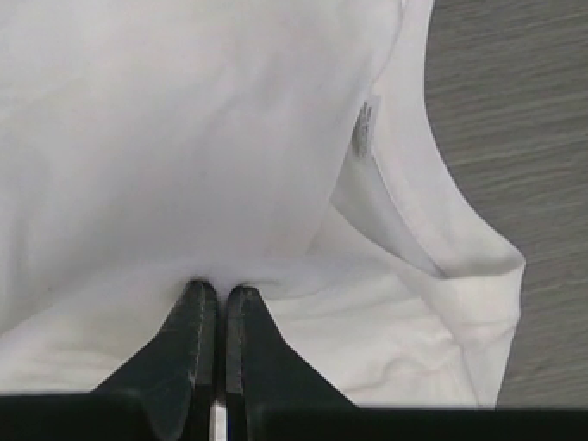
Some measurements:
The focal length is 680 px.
Query: What's the depth to the point at column 226, row 176?
Result: Around 29.2 cm.
Query: For this image, determine the depth of the point at column 171, row 95.
Result: 28.8 cm or so.
Query: Need depth of the point at column 585, row 142 from the camera.
Result: That's 31.0 cm.
Query: What's the camera depth reading for the point at column 531, row 364?
Result: Roughly 32.0 cm from the viewpoint.
Query: Any idea how far the point at column 2, row 214 is from the point at column 12, row 52?
Result: About 7.0 cm, straight-line.
Query: Tell me the distance between the camera and the point at column 562, row 92.
Result: Its depth is about 30.6 cm.
